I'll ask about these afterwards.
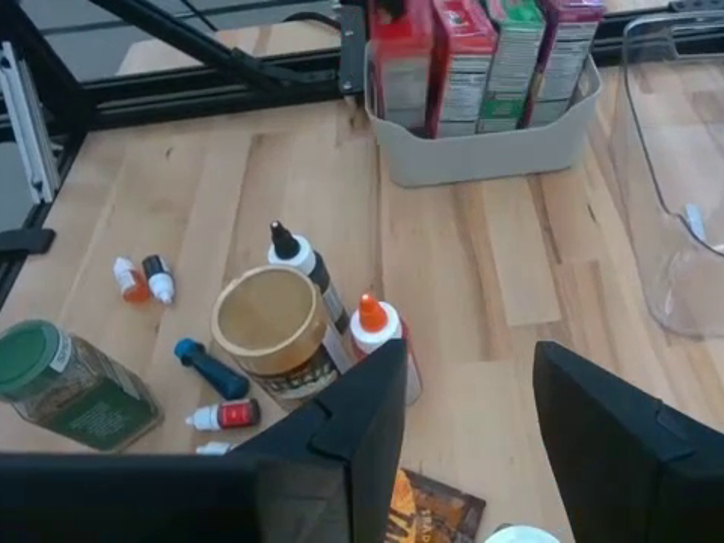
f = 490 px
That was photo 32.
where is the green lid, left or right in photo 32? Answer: left
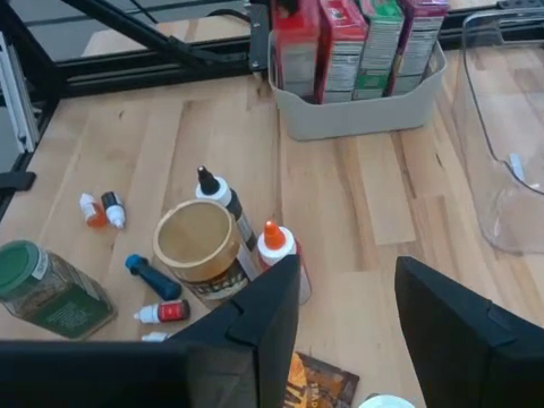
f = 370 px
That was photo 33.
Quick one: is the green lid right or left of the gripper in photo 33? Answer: left
